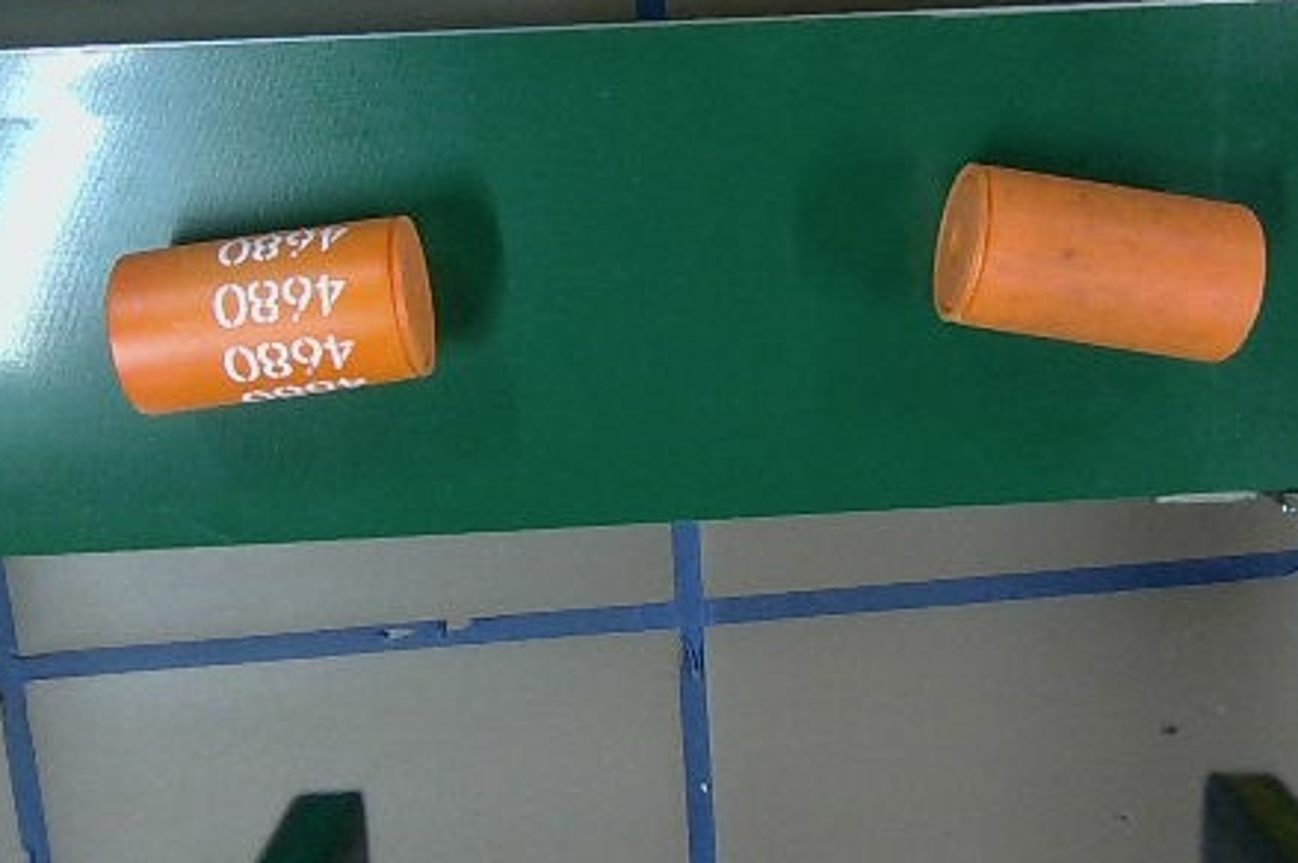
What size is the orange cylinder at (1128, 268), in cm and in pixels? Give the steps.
Real span ≈ 9.0 cm
Edges: (938, 239), (1262, 289)
Apparent span = √((1262 - 938)² + (289 - 239)²) = 328 px
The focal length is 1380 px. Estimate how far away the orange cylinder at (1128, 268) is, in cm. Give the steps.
Distance from the camera = focal length × real span / apparent span = 1380 × 9.0 / 328 = 37.9 cm
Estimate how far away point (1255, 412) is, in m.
0.420
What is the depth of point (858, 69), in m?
0.398
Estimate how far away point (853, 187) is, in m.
0.404
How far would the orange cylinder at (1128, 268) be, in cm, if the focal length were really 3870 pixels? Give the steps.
Distance from the camera = focal length × real span / apparent span = 3870 × 9.0 / 328 = 106.2 cm
